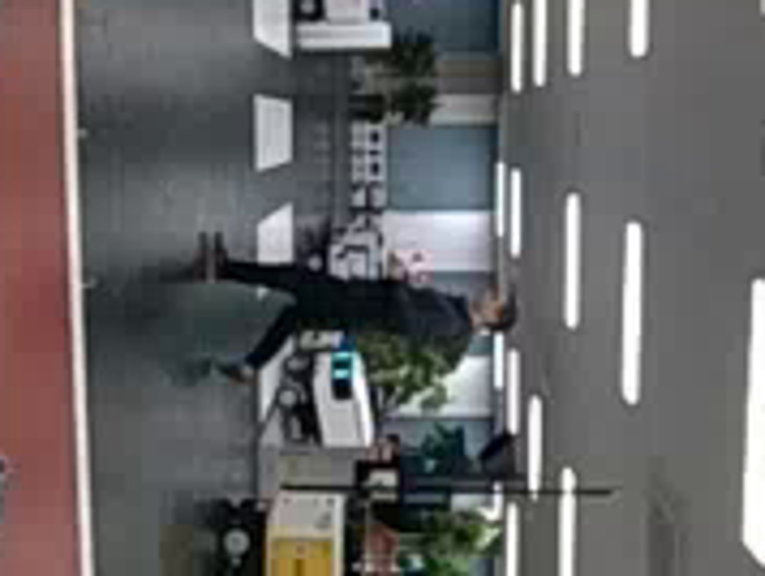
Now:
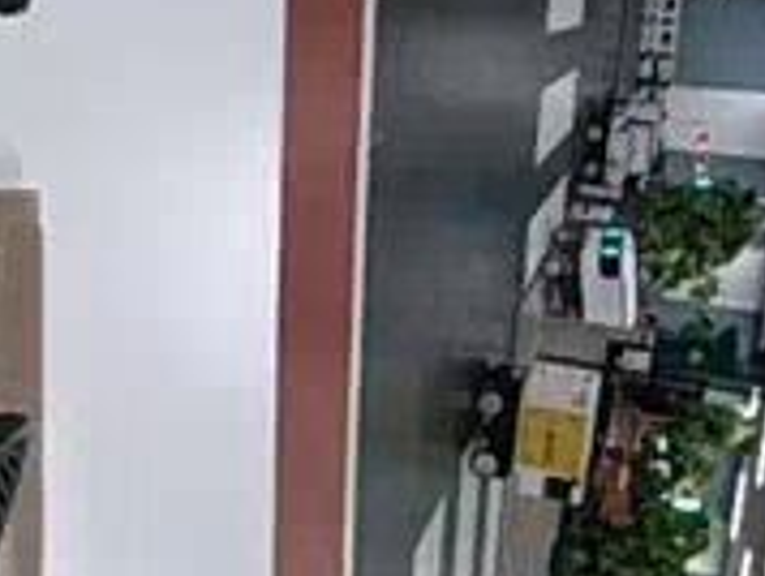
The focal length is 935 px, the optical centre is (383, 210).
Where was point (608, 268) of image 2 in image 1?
[340, 391]
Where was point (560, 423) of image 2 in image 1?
[308, 550]
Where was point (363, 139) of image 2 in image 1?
[75, 285]
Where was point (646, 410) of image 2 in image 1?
[398, 529]
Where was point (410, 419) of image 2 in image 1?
[151, 567]
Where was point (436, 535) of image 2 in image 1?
out of view
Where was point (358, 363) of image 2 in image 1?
[89, 514]
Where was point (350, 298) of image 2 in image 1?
[74, 447]
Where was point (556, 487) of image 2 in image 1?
out of view
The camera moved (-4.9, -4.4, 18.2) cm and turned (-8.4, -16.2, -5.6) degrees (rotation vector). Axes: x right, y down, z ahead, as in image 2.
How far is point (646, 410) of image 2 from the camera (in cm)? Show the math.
Match in image 1: (398, 529)
Lens distortion: small
Without the rotation = (398, 529) rotated by (8.4, 16.2, 5.6) degrees = (640, 404)
Disparity in x = 640 - 646 = -6 px, too small to triangulate
Depth: about 1357.9 cm
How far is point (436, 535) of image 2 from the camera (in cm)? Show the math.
Match in image 1: out of view, so can't triangulate
Depth: about 491.0 cm
